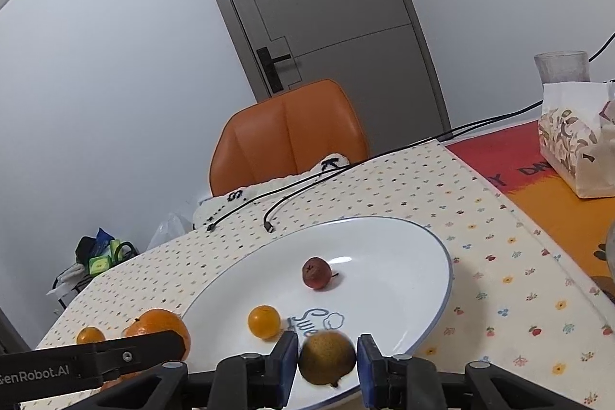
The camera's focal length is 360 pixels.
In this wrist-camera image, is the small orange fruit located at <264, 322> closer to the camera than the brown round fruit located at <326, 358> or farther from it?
farther
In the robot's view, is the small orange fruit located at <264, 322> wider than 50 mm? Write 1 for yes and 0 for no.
0
